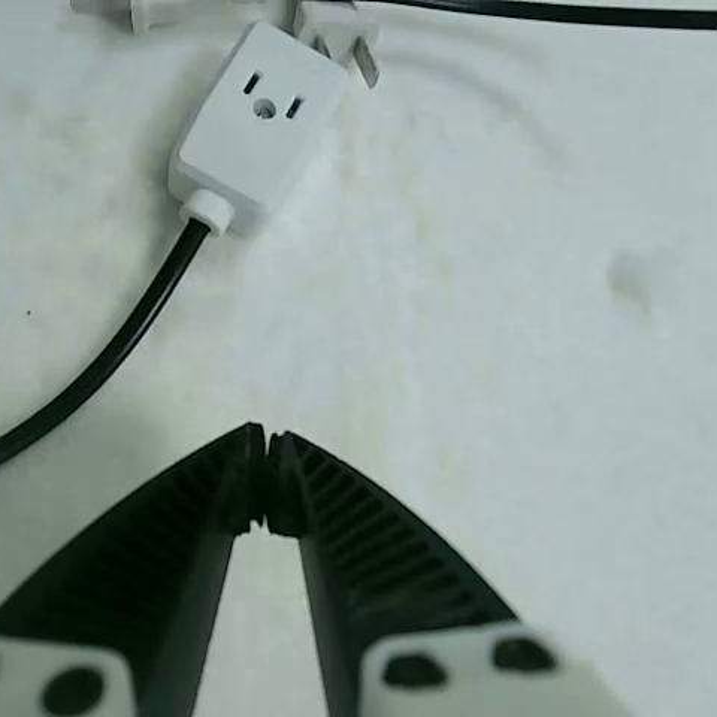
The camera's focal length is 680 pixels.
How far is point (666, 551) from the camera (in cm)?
18.1
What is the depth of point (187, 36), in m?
0.18
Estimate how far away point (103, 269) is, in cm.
16.3
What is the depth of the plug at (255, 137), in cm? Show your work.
True span ≈ 2.8 cm
Endpoints: (201, 105), (304, 167)
Span in the image = sqrt((304 - 201)^2 + (167 - 105)^2) = 120 px
Depth = focal length * true span / span in the image = 680 * 2.8 / 120 = 15.9 cm
